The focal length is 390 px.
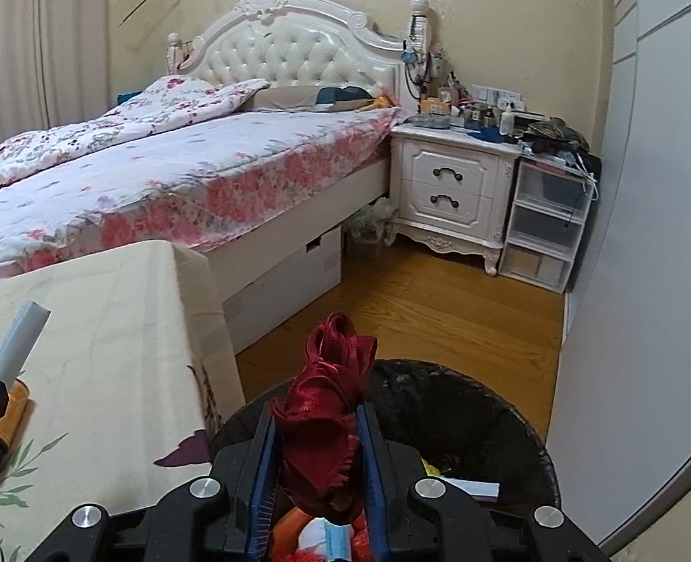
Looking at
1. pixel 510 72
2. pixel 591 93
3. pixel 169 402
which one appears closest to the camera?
pixel 169 402

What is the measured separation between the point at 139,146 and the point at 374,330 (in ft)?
3.284

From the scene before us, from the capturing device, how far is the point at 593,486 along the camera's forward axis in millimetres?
429

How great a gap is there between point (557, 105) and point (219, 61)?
1974 mm

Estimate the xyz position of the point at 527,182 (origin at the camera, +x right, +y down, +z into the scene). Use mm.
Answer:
(728, -401, 1409)

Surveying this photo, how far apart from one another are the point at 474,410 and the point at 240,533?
0.984 feet

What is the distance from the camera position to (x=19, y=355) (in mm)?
123

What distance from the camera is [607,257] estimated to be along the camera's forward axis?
865mm

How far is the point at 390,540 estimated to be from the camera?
0.194 feet

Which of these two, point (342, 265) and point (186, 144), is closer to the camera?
point (186, 144)

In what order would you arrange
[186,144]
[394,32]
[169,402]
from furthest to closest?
[394,32]
[186,144]
[169,402]

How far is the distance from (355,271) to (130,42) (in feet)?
9.129

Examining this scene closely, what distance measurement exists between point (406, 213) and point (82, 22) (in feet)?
9.180

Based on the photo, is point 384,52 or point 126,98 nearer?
point 384,52

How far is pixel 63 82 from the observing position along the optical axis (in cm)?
204.2

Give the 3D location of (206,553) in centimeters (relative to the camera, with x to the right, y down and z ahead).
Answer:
(-2.5, 4.9, 5.5)

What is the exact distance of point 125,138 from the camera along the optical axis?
123.4 centimetres

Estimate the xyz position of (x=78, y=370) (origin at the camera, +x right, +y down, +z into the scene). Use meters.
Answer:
(-0.194, 0.061, 0.231)

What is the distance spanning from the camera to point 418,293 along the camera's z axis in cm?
146.8

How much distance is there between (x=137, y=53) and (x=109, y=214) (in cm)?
287.1

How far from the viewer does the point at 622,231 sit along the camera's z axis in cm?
75.9

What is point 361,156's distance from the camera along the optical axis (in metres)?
1.393

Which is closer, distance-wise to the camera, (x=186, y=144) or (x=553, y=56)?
(x=186, y=144)
